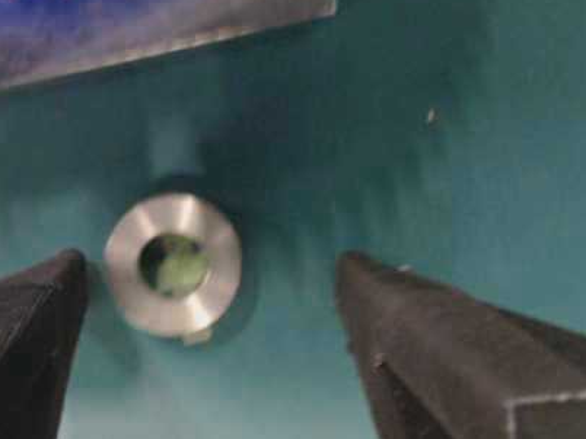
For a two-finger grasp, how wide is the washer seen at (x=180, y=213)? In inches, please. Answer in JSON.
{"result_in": 0.9}
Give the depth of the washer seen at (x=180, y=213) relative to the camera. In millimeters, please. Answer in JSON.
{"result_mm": 161}
